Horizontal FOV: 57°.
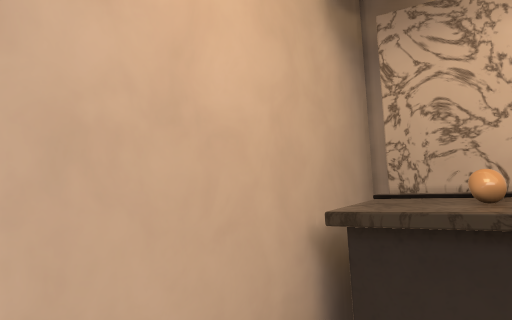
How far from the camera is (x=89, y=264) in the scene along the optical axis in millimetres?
1219

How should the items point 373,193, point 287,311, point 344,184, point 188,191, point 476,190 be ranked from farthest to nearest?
point 373,193, point 344,184, point 287,311, point 476,190, point 188,191

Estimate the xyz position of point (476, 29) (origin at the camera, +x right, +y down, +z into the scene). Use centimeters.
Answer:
(94.7, -56.0, 202.3)

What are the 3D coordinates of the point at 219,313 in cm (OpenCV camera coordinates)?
(-12.3, 51.9, 159.2)

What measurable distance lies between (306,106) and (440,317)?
1.013m

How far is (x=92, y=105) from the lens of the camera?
1.256 metres

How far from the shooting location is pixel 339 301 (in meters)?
2.251

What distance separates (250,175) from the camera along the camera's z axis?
1772 millimetres

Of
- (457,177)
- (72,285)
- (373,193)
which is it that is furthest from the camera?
(373,193)

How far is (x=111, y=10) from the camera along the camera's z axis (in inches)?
52.06

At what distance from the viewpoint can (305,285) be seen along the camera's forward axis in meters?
2.024

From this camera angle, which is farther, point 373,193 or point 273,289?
point 373,193

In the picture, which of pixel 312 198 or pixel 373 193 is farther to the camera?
pixel 373 193

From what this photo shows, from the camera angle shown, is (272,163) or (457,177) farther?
(457,177)

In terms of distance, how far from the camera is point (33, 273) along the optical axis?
3.620ft

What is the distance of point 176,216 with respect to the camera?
1466 millimetres

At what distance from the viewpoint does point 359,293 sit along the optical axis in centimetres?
189.1

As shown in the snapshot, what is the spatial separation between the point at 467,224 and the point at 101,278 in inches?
45.45

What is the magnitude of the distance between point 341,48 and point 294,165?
782mm

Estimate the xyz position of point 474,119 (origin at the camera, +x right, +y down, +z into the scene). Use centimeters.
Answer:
(94.7, -17.5, 204.1)

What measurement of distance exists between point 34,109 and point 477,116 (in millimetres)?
1742

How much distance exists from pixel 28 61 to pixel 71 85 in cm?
11.8

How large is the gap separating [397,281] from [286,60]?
3.289ft
